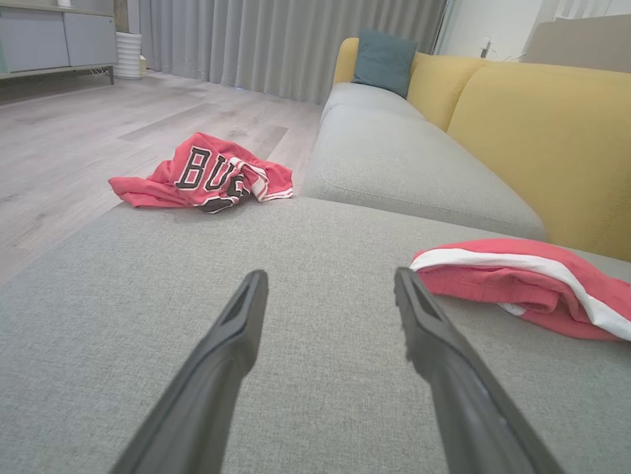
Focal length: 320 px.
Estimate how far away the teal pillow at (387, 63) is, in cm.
256.0
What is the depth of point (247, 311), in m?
0.084
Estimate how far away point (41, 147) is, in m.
1.322
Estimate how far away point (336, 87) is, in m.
2.370
